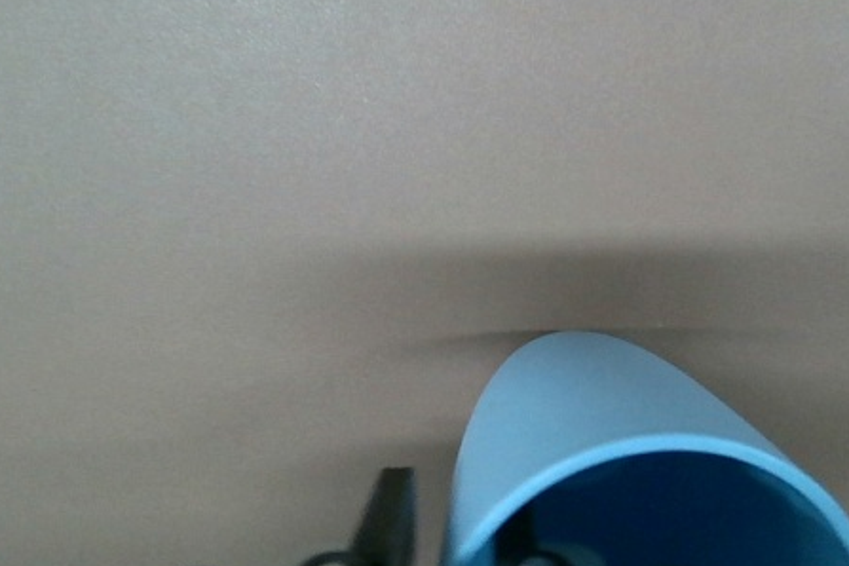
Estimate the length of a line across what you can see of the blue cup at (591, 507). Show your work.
Real size ≈ 7.1 cm
Edges: (452, 507), (840, 507)
Size in the image = 840 - 452 = 388 px
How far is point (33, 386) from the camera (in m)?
0.225
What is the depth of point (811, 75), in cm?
22.4
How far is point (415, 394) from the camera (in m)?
0.232
